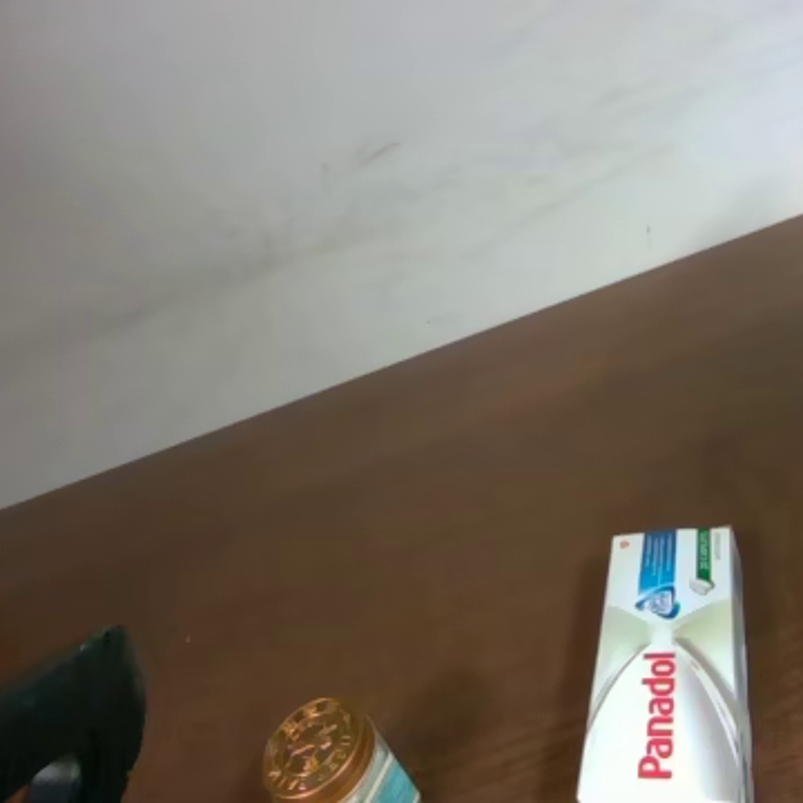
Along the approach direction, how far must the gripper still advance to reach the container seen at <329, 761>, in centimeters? Around 8.5 centimeters
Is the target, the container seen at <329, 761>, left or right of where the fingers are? Left
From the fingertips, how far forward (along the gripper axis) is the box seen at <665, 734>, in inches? Around 3.6 inches
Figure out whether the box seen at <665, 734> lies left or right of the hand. Right
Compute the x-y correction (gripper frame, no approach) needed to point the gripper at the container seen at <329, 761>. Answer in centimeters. 5.2 centimeters to the left; 13.1 centimeters down
